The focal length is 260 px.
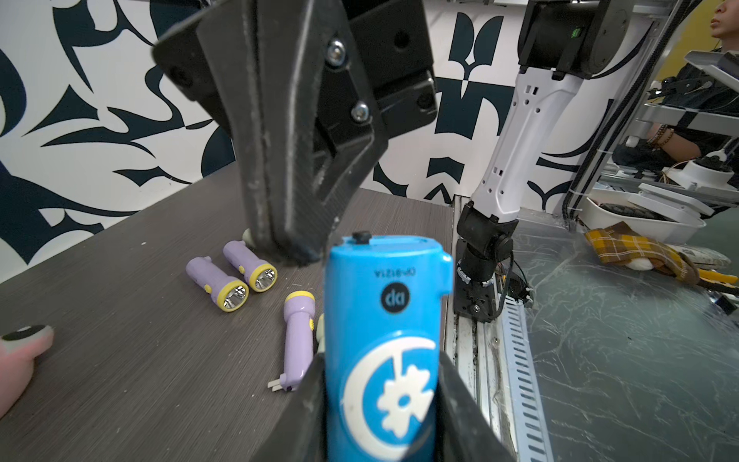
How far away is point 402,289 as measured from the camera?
2.68 inches

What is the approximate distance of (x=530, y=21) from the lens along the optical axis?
31.0 centimetres

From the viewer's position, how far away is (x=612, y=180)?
84.4 centimetres

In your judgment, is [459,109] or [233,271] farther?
[459,109]

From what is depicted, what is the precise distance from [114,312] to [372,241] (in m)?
0.525

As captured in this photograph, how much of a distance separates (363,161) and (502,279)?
19.68 inches

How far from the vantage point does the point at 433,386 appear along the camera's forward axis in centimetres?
7.4

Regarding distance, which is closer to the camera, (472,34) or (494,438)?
(494,438)

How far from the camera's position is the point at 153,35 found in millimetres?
593

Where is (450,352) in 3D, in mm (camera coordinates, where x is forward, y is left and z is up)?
(390, -112, -184)

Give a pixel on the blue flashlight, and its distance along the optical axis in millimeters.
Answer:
[386,319], 68 millimeters

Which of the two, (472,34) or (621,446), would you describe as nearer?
(621,446)

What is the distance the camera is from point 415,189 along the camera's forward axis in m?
0.816

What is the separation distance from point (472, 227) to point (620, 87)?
48.4 cm

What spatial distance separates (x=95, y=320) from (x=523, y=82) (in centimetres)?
68.0

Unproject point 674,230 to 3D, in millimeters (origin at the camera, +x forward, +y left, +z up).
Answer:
(597, -690, -19)

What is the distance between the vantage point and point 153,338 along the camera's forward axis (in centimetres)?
36.8

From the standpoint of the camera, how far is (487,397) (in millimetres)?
343
